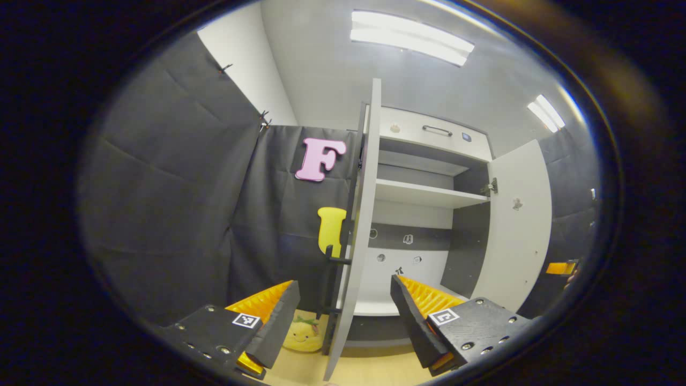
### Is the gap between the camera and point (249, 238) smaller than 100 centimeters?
yes

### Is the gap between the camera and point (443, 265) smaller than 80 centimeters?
yes

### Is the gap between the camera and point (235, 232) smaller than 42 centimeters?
no

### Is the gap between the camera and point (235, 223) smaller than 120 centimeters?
yes

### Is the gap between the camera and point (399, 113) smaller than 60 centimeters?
yes

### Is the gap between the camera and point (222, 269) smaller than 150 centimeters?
yes

